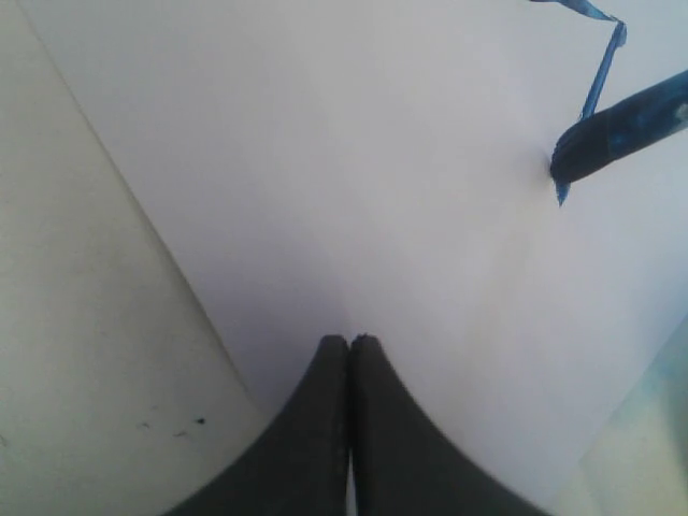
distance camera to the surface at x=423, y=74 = 18 cm
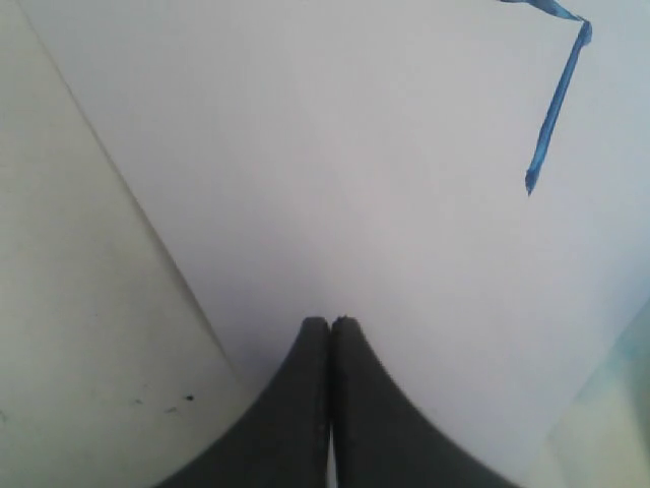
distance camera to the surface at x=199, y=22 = 15 cm
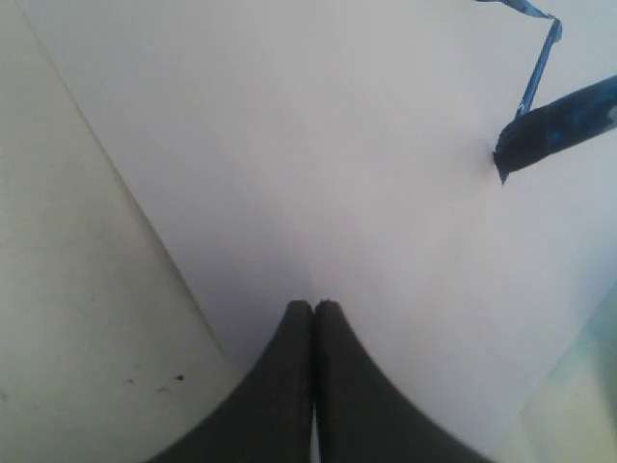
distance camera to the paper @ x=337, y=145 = 16 cm
